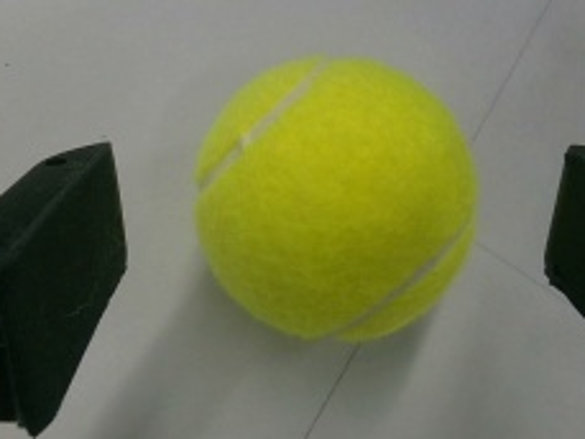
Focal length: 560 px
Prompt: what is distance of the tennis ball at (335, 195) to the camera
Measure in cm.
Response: 10.4

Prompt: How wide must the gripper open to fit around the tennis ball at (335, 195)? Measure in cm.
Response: 6.0

